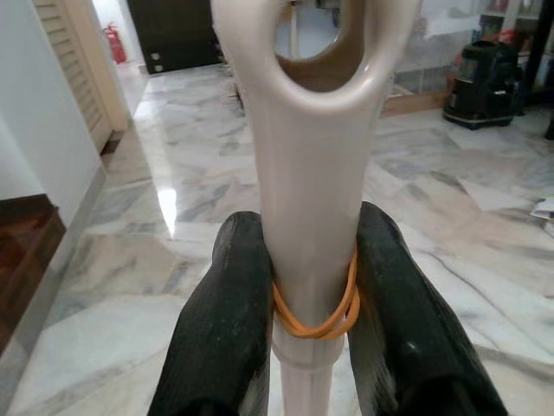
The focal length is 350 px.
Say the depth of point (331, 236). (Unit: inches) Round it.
Approximately 3 inches.
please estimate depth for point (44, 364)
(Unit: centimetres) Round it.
Approximately 96 centimetres.
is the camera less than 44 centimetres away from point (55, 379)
No.
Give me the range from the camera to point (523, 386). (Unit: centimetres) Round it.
Approximately 81 centimetres.
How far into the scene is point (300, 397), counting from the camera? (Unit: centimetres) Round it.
Approximately 12 centimetres.
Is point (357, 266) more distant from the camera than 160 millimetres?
No.
